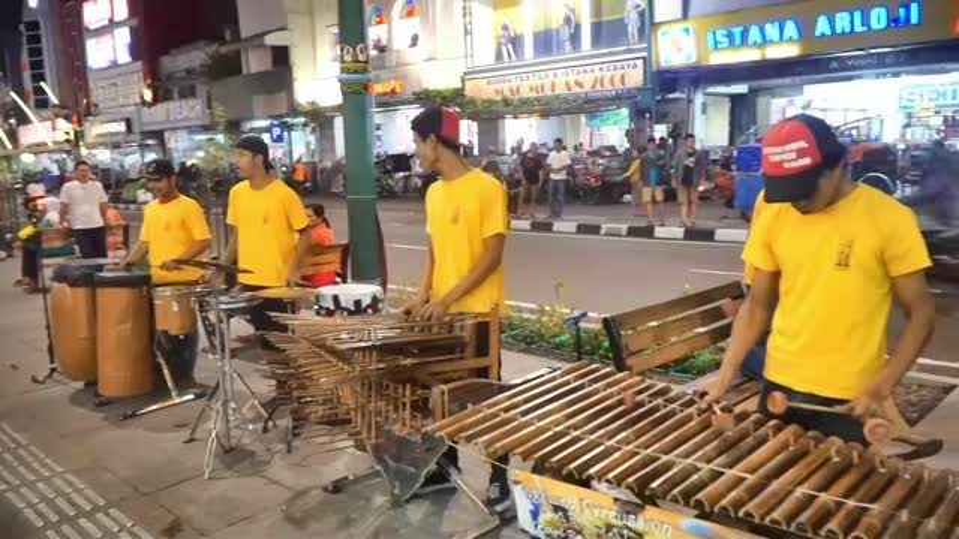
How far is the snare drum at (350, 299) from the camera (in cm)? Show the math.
Opposite edges: (315, 299), (384, 298)
Actual size ~ 38.1 cm
Size in the image = sqrt((384 - 315)**2 + (299 - 298)**2) = 69 px
Focal length ~ 840 px
Distance = focal length * actual size / size in the image = 840 * 38.1 / 69 = 463.8 cm
